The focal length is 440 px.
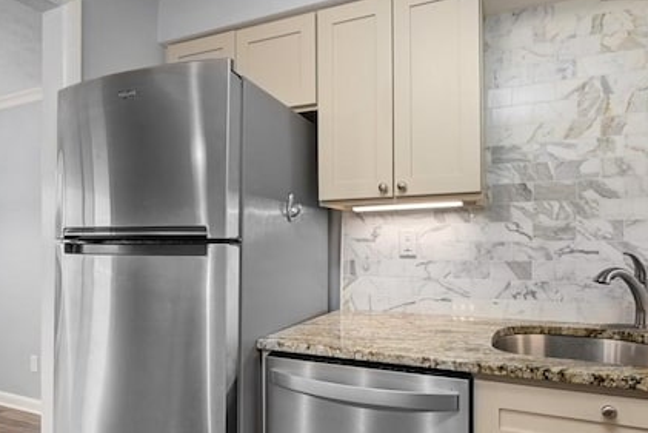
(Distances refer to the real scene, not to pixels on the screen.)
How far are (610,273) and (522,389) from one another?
0.64 meters

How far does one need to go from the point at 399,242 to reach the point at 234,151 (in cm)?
94

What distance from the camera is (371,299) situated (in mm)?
2017

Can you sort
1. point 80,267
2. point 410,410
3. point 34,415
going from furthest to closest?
point 34,415 > point 80,267 > point 410,410

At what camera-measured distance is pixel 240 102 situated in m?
1.37

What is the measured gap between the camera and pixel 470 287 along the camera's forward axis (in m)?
1.83

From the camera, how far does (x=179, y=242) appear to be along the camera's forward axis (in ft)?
4.41

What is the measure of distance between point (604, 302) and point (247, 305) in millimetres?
1332

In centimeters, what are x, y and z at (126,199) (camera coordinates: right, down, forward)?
(-61, -5, 142)

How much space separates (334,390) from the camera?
1230 mm

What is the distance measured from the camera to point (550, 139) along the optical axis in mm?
1735

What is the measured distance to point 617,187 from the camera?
1.61 m

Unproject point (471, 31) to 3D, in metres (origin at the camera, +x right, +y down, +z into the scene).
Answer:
(0.53, -0.65, 1.57)

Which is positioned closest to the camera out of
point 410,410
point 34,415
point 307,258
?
point 410,410

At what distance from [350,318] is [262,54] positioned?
1.21m

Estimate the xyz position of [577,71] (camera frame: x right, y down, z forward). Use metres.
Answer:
(1.01, -0.57, 1.71)

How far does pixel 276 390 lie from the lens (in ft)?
4.44

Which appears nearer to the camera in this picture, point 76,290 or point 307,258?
point 76,290

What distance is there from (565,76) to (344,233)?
1.14m

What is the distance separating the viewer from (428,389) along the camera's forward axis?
3.74ft

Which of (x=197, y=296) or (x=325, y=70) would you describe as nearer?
(x=197, y=296)

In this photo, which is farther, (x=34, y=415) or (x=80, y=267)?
(x=34, y=415)

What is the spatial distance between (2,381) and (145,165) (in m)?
3.41
